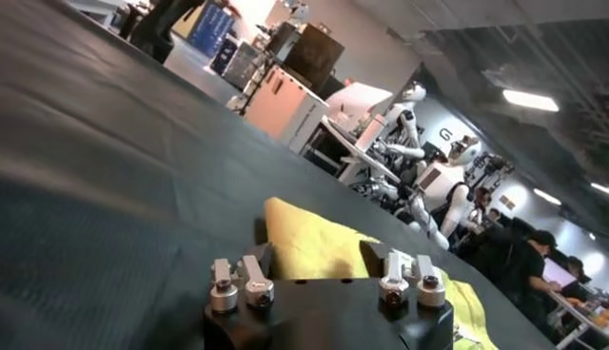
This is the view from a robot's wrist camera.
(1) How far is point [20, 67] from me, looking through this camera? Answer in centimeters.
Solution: 24cm
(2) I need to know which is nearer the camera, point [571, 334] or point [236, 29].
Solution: point [571, 334]
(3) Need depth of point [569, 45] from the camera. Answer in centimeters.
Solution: 414cm
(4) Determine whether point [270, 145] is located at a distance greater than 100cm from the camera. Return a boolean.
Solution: false
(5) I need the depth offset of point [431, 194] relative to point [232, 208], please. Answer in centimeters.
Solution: 178cm
